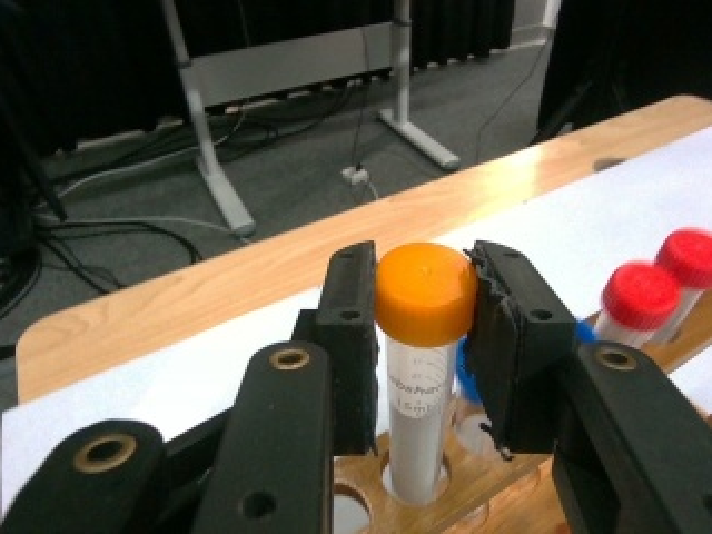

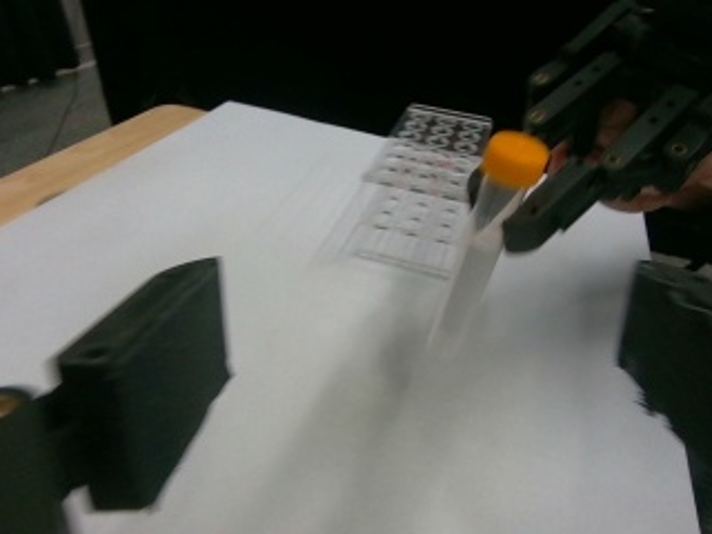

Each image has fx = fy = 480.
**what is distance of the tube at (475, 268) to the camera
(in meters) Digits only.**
0.19

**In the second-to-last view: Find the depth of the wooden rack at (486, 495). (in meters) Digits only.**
0.15

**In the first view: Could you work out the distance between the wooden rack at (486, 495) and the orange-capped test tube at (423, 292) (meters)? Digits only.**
0.10

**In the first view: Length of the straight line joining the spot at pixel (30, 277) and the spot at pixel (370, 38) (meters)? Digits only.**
1.28

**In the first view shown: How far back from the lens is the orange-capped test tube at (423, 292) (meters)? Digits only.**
0.08

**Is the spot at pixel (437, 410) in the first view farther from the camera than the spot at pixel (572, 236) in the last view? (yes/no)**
No.

